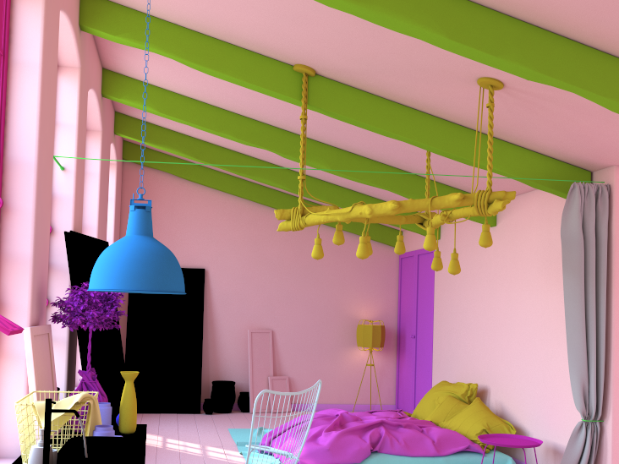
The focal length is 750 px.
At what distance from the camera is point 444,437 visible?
302 inches

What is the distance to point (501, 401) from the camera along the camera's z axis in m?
8.29

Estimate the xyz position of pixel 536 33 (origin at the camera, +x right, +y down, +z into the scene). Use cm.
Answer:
(135, -118, 456)

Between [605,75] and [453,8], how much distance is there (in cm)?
102

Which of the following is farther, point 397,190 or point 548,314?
point 397,190

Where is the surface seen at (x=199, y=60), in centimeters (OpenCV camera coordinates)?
(-90, -140, 623)

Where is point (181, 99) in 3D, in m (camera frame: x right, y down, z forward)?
(-1.39, -1.43, 8.18)

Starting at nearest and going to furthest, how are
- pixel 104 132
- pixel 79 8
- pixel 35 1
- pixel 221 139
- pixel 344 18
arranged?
pixel 35 1, pixel 344 18, pixel 79 8, pixel 104 132, pixel 221 139

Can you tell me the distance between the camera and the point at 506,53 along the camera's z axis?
14.8 feet

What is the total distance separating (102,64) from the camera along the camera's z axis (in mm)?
7946

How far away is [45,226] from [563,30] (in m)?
3.39

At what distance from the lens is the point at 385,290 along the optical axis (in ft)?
40.1

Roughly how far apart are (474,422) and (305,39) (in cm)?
443

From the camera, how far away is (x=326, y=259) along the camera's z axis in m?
12.1

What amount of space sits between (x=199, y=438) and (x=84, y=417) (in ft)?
16.6

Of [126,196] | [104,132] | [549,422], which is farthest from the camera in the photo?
[126,196]

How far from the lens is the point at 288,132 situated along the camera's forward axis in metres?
8.37

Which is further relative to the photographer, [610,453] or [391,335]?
[391,335]

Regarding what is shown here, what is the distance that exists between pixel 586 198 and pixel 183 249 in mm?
6797

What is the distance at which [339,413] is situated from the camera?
331 inches

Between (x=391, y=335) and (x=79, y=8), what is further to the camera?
(x=391, y=335)

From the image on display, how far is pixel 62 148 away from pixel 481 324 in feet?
17.2

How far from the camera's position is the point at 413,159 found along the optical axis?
8029 mm
